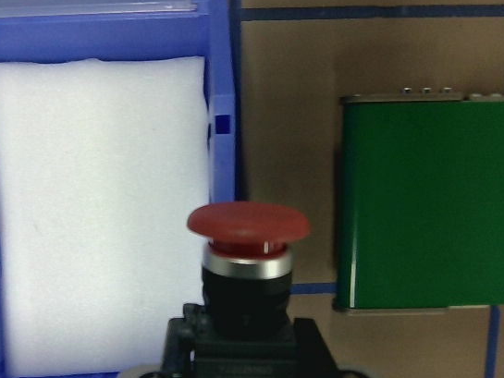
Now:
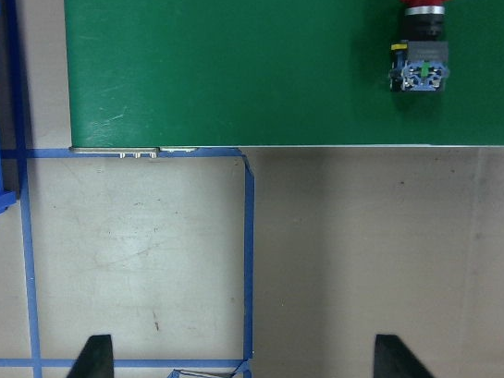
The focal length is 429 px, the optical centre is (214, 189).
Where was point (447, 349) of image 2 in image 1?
out of view
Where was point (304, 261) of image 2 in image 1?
out of view
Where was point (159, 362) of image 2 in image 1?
out of view
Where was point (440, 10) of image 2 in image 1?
out of view
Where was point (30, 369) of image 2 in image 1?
out of view
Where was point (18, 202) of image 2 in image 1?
hidden
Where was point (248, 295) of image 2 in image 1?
out of view
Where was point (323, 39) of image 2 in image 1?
out of view
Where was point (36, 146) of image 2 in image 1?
hidden
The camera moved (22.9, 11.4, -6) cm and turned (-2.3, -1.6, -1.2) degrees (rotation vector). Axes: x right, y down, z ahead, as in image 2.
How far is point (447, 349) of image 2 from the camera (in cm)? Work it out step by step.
Match in image 1: out of view, so can't triangulate
Depth by eye ≈ 47.9 cm
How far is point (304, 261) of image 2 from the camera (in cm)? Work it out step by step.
Match in image 1: out of view, so can't triangulate
Depth by eye ≈ 46.3 cm
